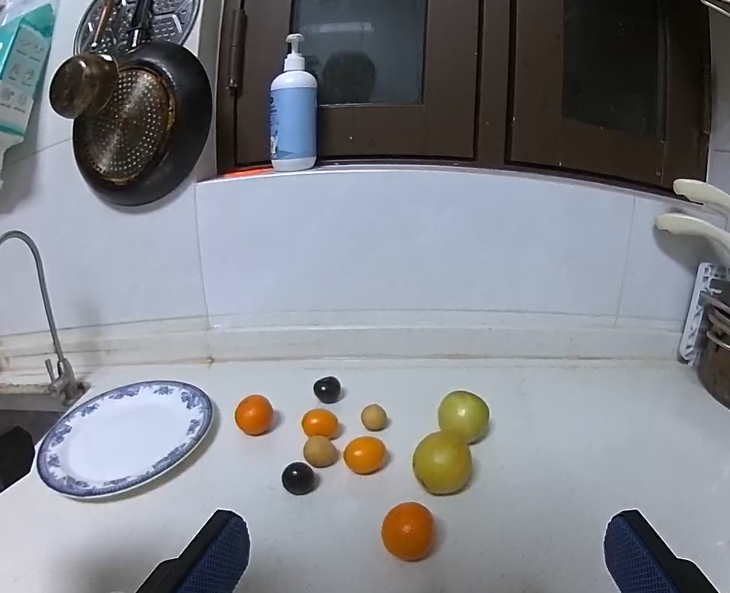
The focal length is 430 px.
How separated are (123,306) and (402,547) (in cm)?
54.0

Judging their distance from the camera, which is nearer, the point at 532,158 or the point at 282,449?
the point at 282,449

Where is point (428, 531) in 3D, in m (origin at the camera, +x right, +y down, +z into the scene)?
(0.038, 0.151, 0.248)

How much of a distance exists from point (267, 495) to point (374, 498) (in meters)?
0.09

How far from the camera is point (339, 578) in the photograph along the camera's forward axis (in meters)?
0.24

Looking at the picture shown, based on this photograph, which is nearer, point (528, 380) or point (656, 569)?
point (656, 569)

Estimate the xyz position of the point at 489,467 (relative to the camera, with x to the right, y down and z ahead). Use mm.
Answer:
(109, 150, 350)

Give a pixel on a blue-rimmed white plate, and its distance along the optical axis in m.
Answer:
(71, 470), 0.341 m

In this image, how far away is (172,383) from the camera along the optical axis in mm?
500

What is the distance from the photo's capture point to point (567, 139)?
548mm

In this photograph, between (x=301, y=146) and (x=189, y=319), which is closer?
(x=301, y=146)

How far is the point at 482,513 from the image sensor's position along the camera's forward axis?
29.5 cm

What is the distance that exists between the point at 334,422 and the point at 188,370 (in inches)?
10.77

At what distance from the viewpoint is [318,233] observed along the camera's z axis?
544 millimetres

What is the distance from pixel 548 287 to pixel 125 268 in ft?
1.96

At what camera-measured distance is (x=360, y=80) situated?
558 mm

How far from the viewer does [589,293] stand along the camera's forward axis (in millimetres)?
546

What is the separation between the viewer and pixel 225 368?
563 mm
